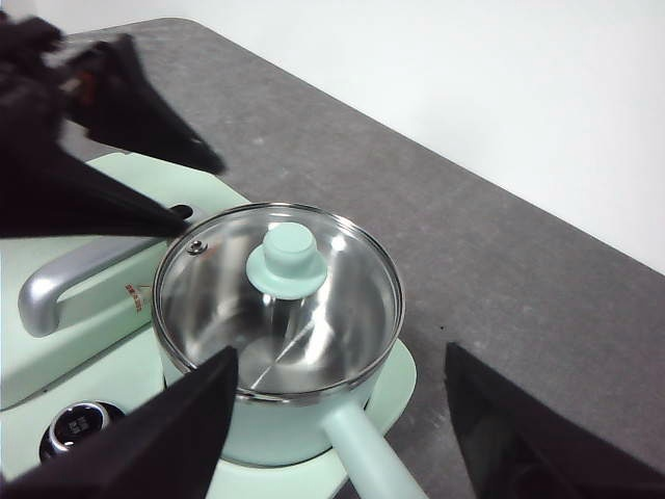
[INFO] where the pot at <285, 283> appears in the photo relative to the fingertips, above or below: above
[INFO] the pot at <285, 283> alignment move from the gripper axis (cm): 3.4 to the left and 4.8 down
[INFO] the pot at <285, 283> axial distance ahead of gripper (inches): 5.8
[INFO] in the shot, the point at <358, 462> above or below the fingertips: below
